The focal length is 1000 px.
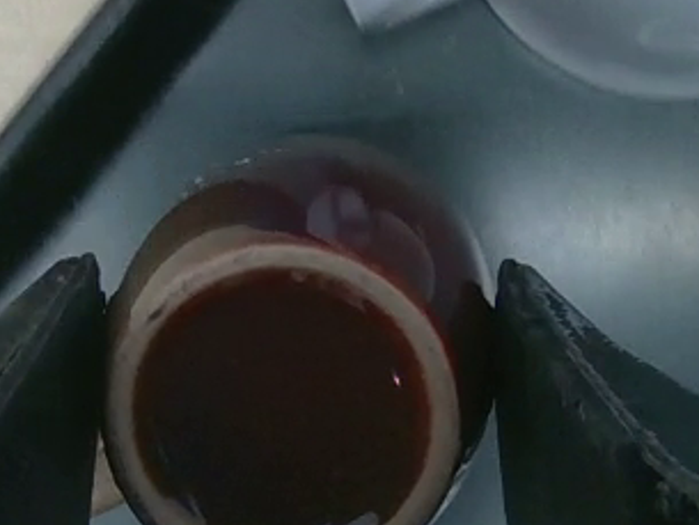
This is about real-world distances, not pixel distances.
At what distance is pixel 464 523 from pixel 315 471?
0.335 feet

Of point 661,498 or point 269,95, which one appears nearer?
point 661,498

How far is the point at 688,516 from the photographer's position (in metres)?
0.07

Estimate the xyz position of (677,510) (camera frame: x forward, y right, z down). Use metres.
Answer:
(0.073, 0.023, 0.017)

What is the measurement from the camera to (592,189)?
20.0 cm

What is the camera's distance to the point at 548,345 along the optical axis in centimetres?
11.3

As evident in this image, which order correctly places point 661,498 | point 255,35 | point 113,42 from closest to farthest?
1. point 661,498
2. point 113,42
3. point 255,35

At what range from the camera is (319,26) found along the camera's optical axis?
7.71 inches

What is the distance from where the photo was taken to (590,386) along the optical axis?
0.329ft

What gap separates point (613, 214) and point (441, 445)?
0.10 m

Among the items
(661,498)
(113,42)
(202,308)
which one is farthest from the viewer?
(113,42)

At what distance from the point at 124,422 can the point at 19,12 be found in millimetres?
114

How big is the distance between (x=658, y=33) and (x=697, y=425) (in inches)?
3.32

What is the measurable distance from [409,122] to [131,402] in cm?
10.2

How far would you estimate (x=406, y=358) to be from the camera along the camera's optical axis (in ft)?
0.37

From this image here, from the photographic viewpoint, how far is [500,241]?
0.20 meters

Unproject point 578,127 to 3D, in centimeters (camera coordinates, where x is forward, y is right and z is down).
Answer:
(19.9, 4.5, -2.7)

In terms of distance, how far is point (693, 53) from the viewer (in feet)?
0.54

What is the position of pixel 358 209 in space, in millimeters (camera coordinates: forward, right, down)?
(121, 1, -7)

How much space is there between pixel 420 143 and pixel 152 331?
0.10 metres

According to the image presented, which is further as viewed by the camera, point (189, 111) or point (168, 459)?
point (189, 111)

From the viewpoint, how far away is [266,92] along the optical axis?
198 mm

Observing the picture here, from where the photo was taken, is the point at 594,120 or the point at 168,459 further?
the point at 594,120
